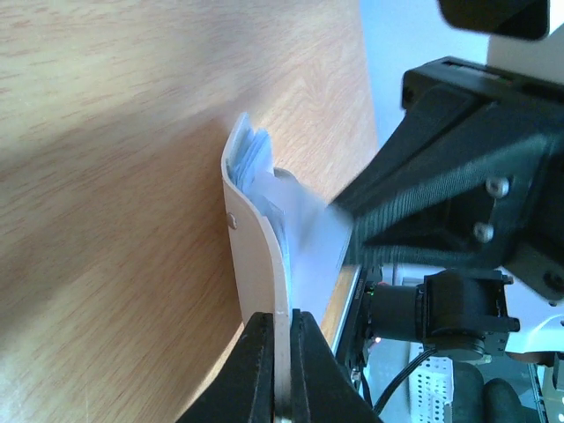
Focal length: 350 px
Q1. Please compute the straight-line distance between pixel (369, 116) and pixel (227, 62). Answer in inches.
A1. About 14.6 inches apart.

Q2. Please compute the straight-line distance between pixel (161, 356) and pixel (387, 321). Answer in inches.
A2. About 11.8 inches apart.

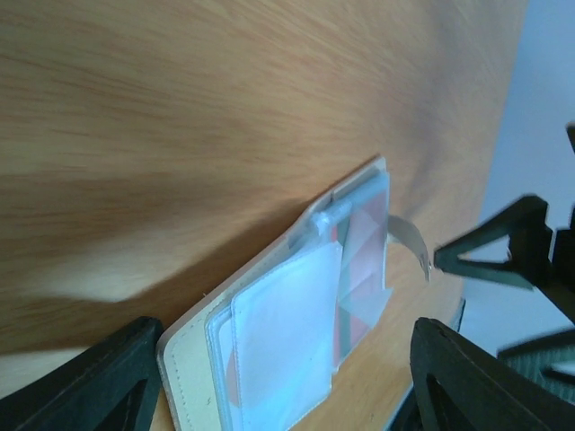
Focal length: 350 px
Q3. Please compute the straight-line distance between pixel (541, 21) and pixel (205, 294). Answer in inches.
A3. About 28.2 inches apart.

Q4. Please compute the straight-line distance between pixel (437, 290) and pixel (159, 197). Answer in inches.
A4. About 16.8 inches apart.

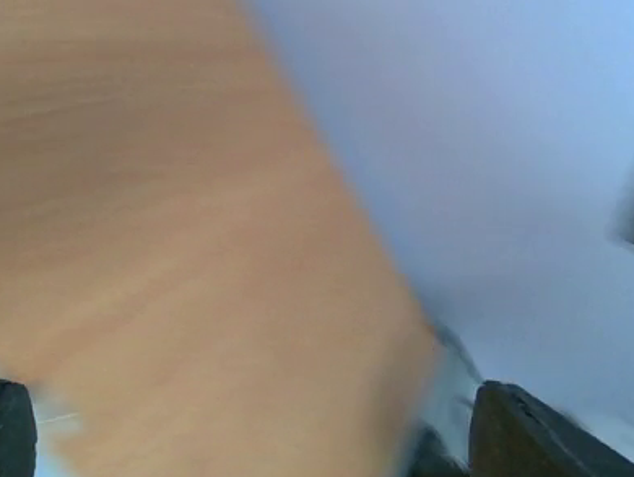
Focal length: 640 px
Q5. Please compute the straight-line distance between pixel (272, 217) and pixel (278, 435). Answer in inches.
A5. About 8.5 inches apart.

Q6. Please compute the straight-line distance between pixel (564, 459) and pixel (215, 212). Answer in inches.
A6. About 18.9 inches apart.

